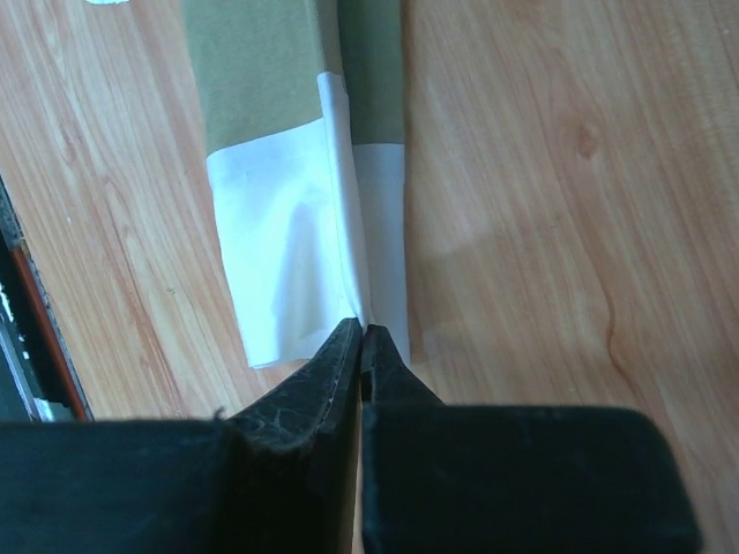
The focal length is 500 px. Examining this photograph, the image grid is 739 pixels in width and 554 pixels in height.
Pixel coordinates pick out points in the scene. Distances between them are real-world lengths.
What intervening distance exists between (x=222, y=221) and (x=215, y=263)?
29 mm

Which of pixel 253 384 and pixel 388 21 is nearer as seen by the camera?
pixel 388 21

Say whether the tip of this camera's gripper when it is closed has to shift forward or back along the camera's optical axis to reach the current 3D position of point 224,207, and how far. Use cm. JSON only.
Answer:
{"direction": "forward", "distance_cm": 2.9}

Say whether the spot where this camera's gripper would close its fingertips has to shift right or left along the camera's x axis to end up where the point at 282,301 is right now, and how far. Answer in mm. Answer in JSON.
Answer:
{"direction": "left", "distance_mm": 28}

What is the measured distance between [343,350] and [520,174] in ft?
0.241

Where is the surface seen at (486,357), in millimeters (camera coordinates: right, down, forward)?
(38, 26, 158)

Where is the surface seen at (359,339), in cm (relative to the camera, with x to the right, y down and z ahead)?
(-0.2, 1.7, 13.2)

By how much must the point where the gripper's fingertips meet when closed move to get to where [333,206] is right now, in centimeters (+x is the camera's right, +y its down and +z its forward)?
(-1.1, -4.1, 1.5)

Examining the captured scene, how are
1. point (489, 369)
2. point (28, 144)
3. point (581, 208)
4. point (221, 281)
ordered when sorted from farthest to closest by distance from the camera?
1. point (28, 144)
2. point (221, 281)
3. point (489, 369)
4. point (581, 208)

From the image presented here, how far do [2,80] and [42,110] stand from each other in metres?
0.032

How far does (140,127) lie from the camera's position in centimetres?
20.9

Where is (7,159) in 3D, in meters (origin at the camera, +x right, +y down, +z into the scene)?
(-0.184, -0.060, 0.255)

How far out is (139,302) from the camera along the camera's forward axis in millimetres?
229

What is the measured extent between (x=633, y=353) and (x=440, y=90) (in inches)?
3.78

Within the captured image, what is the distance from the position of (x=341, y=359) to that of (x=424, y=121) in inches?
3.24

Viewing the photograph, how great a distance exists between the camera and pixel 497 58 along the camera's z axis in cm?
14.1

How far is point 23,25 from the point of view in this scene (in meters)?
0.232

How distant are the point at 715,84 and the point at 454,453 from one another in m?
0.132

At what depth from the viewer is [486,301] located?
15.5 cm

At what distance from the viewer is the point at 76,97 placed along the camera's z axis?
224mm

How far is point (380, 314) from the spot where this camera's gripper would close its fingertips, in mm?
17

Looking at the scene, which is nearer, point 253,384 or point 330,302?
point 330,302

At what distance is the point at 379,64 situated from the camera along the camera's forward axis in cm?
15.4

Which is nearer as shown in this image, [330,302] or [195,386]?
[330,302]

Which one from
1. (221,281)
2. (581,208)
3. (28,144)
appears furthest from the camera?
(28,144)

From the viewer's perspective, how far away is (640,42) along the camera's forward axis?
124mm

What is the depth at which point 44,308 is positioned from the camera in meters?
0.291
